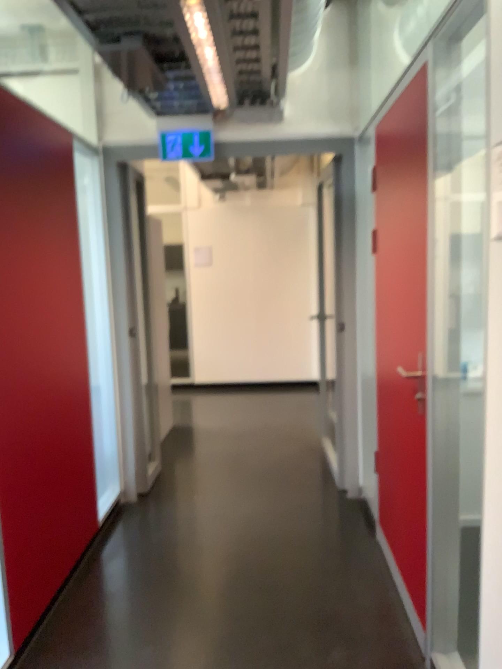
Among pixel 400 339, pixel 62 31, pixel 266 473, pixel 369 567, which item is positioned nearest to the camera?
pixel 400 339

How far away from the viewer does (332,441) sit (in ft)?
12.7

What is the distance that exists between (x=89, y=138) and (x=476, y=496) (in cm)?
276

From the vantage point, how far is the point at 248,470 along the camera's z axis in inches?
158

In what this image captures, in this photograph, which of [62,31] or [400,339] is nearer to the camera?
[400,339]

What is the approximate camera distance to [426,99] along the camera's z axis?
1825 millimetres

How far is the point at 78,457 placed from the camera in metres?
2.79

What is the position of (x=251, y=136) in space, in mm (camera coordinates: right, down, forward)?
(-6, -1154, 3312)

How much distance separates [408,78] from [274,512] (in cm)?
241

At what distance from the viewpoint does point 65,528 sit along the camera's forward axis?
8.53 feet

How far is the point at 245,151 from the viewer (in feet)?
11.0

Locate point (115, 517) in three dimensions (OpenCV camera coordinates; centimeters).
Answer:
(-80, 108, 329)

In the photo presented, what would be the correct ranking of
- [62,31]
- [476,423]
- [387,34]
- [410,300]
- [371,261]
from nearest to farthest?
[476,423] → [410,300] → [371,261] → [387,34] → [62,31]

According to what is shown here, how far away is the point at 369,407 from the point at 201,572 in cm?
122

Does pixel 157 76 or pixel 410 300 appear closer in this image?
pixel 410 300

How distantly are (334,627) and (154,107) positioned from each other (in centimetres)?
282

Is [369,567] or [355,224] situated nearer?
[369,567]

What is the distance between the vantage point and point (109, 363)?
348 centimetres

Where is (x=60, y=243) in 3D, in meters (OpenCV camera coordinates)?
(-0.89, -0.42, 2.62)

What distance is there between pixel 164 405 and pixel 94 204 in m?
1.99

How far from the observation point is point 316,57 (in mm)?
3203

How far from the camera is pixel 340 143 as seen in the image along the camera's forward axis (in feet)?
10.9

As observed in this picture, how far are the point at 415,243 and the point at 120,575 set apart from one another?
2028 mm
